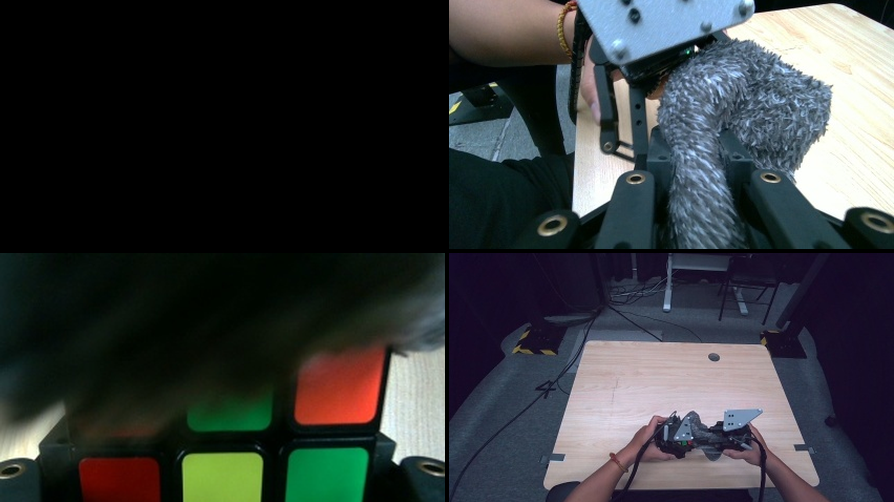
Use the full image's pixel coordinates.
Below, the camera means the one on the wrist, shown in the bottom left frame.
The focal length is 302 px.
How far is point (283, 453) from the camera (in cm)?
6.8
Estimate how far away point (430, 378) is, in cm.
15.7
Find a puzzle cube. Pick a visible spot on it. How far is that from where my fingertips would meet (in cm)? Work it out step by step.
Where the fingertips would meet: at (209, 424), depth: about 11.2 cm
Puzzle cube: at (222, 487), depth: about 6.9 cm
Forward = object depth - fingertip depth = 6.9 - 11.2 = -4.3 cm
Right of the fingertips: about -0.1 cm
Down from the fingertips: about 1.4 cm
Distance = sqrt(forward^2 + right^2 + down^2) = sqrt((-4.3)^2 + (-0.1)^2 + 1.4^2) = 4.5 cm
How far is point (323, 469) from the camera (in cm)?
6.8
